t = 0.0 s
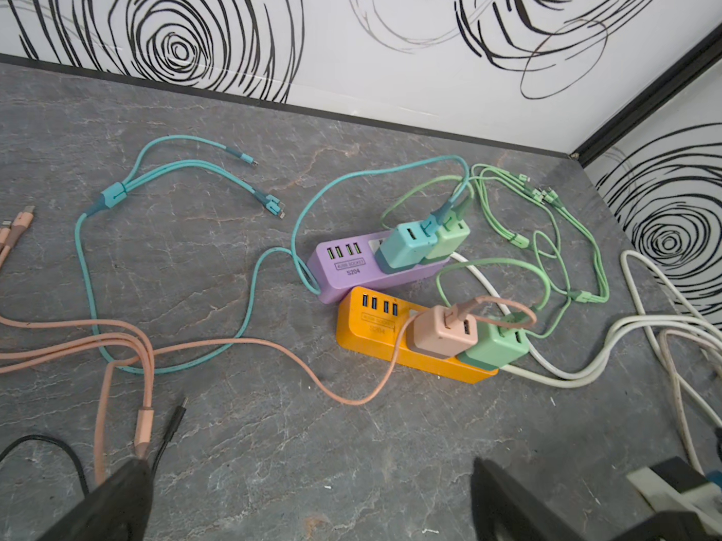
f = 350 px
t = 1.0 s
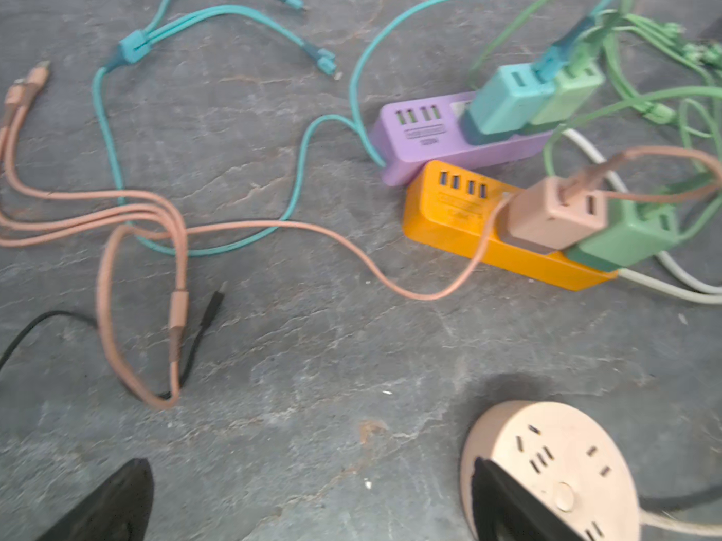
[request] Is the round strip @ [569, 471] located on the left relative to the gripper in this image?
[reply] No.
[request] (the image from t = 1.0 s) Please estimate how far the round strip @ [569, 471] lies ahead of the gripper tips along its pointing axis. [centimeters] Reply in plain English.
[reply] Around 7 centimeters to go.
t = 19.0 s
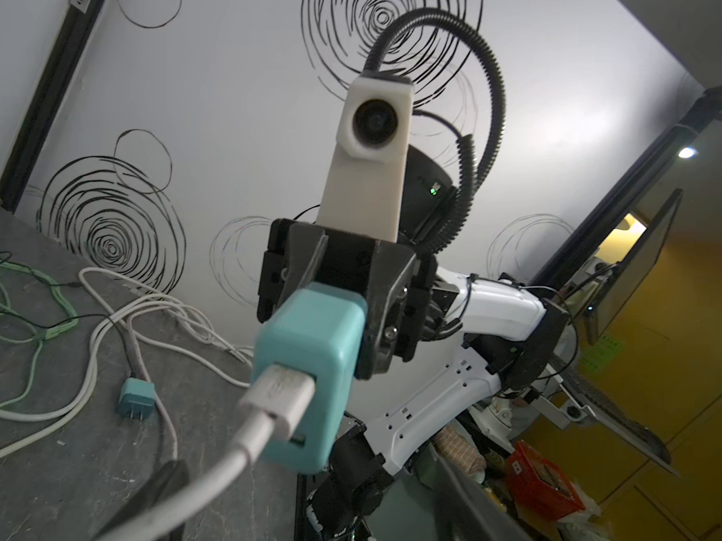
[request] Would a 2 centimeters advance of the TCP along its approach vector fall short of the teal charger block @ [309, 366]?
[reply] No.
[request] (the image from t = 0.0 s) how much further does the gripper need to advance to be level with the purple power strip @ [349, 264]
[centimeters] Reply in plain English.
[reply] The purple power strip @ [349, 264]: 24 centimeters.
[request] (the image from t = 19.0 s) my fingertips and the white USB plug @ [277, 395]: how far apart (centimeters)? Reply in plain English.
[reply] About 3 centimeters straight-line.
